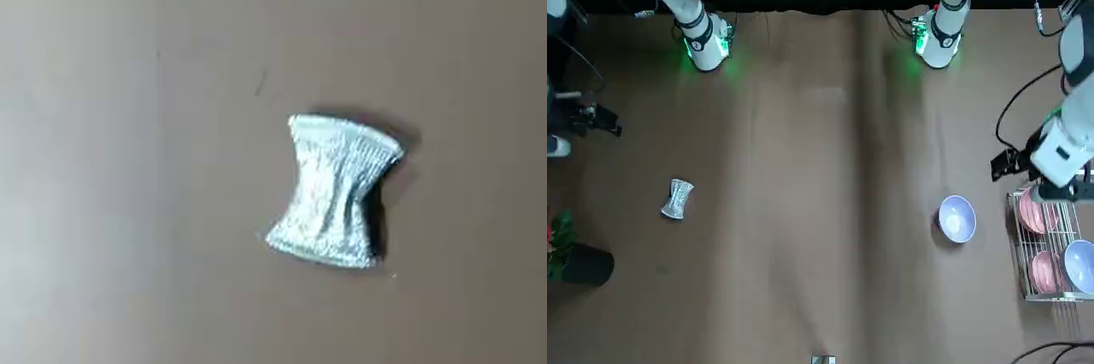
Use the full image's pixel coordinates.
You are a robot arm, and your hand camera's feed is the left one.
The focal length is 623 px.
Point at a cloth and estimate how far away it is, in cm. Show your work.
Position in the image: (336, 191)
Endpoints: (320, 262), (351, 119)
Apparent span = √((351 - 320)² + (262 - 119)²) = 146 px
Real span ≈ 12.1 cm
Distance = focal length × real span / apparent span = 623 × 12.1 / 146 = 51.6 cm
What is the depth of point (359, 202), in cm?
51.7
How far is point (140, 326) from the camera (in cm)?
57.4
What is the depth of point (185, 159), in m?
0.532
